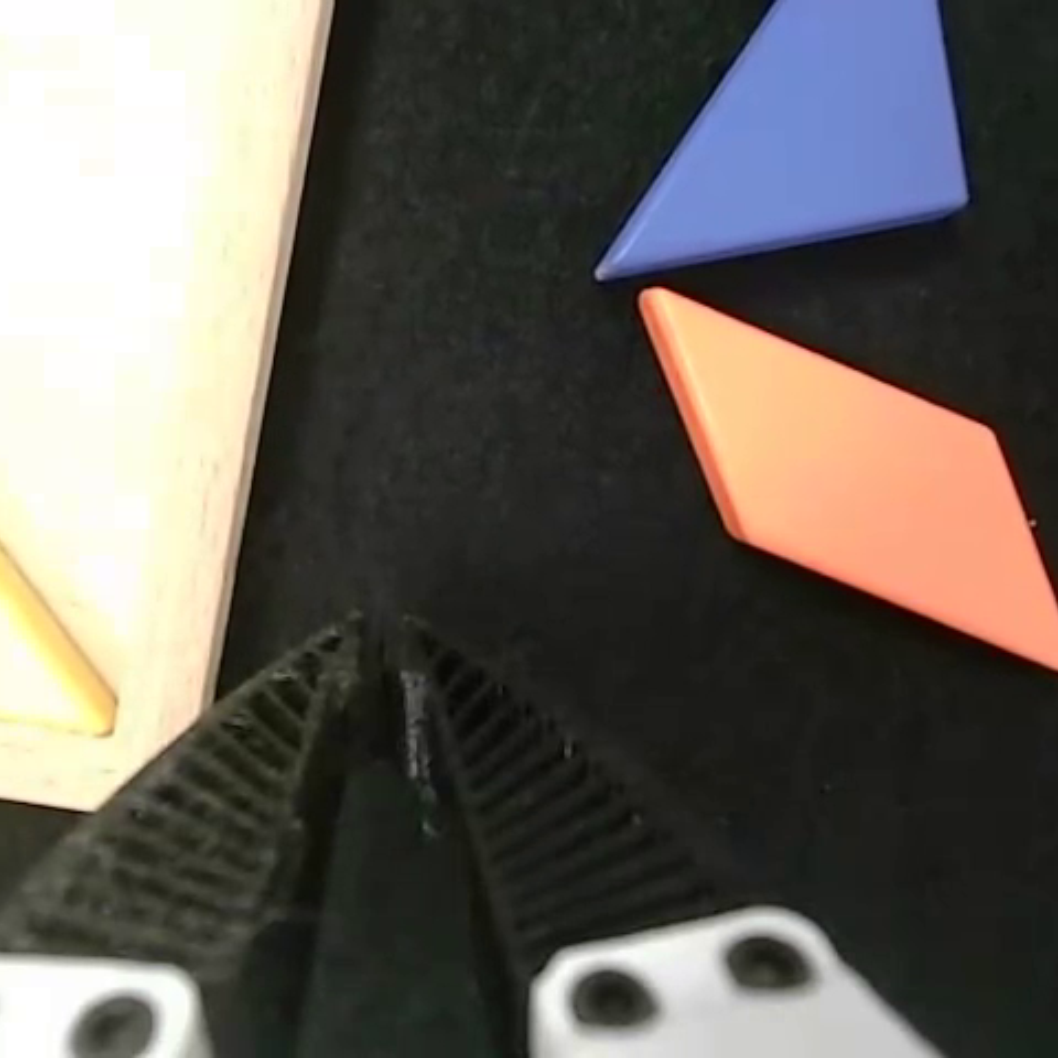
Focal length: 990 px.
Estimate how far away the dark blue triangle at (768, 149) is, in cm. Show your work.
Physical size ≈ 2.6 cm
Opposite edges: (749, 41), (786, 245)
Apparent size = √((786 - 749)² + (245 - 41)²) = 207 px
Depth = focal length · physical size / apparent size = 990 · 2.6 / 207 = 12.4 cm
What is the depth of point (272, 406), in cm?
13.6
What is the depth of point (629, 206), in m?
0.14
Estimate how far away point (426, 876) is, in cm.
14.0
